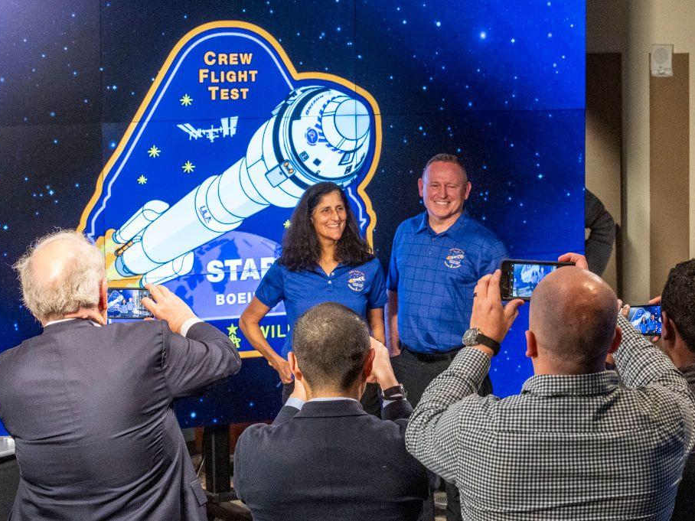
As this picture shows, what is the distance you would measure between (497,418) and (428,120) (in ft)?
9.05

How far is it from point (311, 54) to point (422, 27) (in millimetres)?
619

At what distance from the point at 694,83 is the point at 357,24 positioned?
2.59m

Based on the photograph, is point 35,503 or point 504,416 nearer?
point 504,416

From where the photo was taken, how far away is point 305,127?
4147 millimetres

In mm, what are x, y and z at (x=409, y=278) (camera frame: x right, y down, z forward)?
(330, 93, 4192)

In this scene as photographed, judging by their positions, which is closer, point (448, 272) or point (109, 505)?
point (109, 505)

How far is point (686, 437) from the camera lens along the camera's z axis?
1721mm

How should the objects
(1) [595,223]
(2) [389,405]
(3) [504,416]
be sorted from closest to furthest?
(3) [504,416], (2) [389,405], (1) [595,223]

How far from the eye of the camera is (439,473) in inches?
70.7

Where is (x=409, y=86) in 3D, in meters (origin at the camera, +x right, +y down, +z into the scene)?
(0.33, -0.92, 4.20)

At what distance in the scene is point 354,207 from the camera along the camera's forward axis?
13.6 feet

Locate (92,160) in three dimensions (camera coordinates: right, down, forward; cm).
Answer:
(-126, -50, 394)

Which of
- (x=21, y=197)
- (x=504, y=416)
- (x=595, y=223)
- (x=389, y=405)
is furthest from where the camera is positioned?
(x=595, y=223)

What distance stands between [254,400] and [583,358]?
2783mm

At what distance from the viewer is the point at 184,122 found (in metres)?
4.01

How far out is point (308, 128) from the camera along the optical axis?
4147mm

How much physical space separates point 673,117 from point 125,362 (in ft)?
14.5

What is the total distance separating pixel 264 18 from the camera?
4048 millimetres

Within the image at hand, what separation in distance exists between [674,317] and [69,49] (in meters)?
3.07

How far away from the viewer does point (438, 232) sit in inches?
166

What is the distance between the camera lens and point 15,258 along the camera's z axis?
12.9 ft

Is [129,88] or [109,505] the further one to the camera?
[129,88]
